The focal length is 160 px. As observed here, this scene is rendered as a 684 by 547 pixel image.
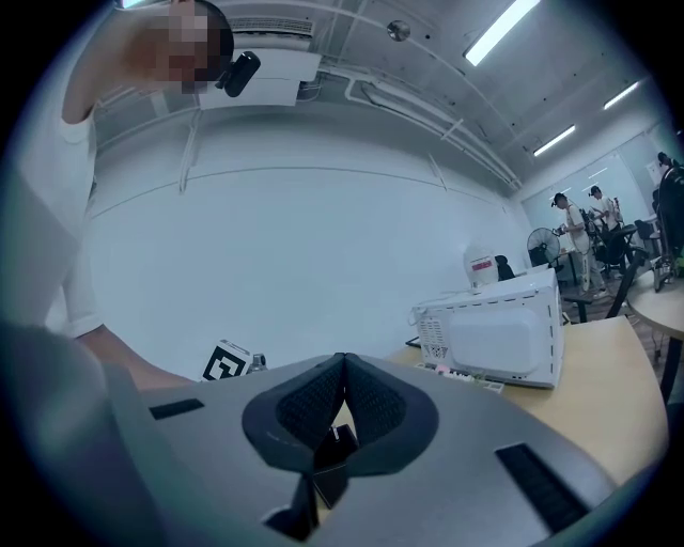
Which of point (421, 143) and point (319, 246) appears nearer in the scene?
point (319, 246)

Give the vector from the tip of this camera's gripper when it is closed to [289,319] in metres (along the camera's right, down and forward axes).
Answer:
(-0.285, 0.197, 0.714)

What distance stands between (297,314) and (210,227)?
742 millimetres

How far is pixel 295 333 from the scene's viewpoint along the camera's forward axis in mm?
814

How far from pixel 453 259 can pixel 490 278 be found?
41.1cm

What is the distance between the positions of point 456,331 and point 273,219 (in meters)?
1.048

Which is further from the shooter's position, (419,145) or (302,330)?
(419,145)

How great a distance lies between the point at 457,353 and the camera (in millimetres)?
385

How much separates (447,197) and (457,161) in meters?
1.466

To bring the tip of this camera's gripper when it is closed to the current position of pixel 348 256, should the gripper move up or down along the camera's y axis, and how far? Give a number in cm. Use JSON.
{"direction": "up", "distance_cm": 15.8}

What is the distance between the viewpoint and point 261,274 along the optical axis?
0.826 metres

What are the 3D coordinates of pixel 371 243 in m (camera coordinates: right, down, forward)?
(0.194, -0.213, 1.111)

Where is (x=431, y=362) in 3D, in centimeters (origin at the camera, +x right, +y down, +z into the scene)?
(33.0, 33.7, 52.0)

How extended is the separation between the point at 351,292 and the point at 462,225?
5.419ft

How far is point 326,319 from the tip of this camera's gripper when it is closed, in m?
0.813

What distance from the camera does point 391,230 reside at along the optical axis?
1203 mm

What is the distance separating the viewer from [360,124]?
1503 mm

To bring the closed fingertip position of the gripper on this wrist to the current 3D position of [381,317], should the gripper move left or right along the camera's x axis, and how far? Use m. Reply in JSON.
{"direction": "right", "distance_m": 0.246}

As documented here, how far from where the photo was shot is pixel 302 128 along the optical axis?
1.201m

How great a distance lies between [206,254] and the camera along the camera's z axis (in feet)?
2.439

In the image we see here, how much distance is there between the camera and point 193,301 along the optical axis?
0.669 m

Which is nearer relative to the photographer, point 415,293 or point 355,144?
point 415,293

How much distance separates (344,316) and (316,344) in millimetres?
223

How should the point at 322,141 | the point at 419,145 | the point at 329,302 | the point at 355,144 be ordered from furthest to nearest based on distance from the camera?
the point at 419,145
the point at 355,144
the point at 322,141
the point at 329,302

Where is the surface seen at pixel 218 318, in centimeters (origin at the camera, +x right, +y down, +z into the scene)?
(-65.0, 23.7, 69.9)

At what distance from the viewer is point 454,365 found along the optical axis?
415mm

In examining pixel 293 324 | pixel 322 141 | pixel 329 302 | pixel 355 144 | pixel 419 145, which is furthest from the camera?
pixel 419 145
